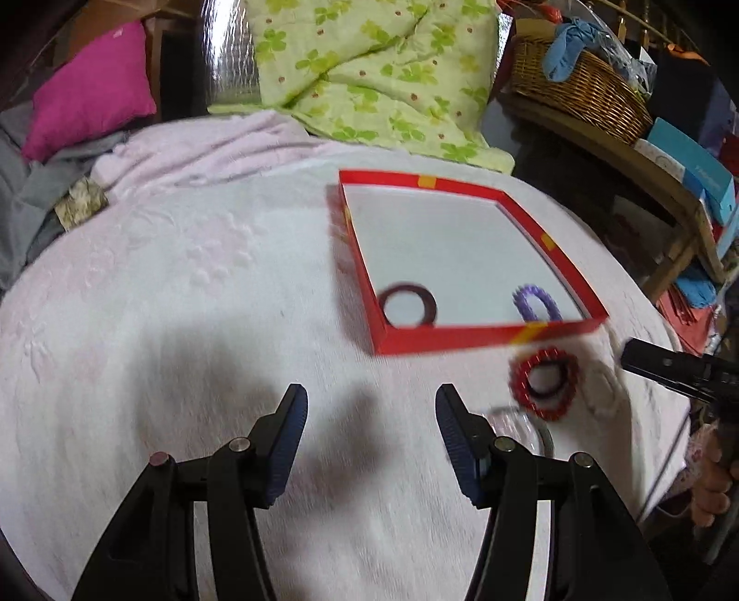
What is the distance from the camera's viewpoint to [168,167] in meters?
0.35

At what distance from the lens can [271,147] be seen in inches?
16.04

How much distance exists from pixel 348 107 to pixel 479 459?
2.646 feet

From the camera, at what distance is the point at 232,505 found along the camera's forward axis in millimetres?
51

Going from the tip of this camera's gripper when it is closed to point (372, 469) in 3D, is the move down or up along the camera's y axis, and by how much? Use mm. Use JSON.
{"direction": "down", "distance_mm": 50}

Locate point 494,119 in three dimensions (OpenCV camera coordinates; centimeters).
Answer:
(47.9, -75.1, 80.7)

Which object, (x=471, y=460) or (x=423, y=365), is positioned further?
(x=423, y=365)

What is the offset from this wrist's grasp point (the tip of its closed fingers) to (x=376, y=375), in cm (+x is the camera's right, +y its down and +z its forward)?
(0.5, 0.3, 5.2)

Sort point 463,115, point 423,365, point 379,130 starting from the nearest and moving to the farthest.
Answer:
point 423,365
point 379,130
point 463,115

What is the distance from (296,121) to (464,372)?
57.8 cm

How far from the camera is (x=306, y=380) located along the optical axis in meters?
0.17

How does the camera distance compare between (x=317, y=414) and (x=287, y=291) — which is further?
(x=287, y=291)

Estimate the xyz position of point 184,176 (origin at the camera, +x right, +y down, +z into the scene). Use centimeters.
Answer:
(-31.5, -23.9, 36.3)

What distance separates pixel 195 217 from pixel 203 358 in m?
0.20

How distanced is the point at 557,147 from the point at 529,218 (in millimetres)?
931

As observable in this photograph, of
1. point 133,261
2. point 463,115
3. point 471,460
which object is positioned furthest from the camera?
point 463,115

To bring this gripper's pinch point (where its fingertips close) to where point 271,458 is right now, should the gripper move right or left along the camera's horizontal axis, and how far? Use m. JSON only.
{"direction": "left", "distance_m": 0.028}

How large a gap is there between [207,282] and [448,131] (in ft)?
2.49

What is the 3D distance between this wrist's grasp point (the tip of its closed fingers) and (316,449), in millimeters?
51

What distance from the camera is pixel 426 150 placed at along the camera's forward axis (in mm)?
574

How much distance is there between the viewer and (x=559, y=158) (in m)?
0.84

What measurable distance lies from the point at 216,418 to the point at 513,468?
15.4cm

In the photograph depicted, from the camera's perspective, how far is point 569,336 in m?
0.23

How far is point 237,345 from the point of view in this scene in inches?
7.04

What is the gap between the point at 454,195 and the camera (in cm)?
37.9

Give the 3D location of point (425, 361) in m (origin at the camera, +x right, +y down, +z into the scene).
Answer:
(0.039, 0.031, 0.193)
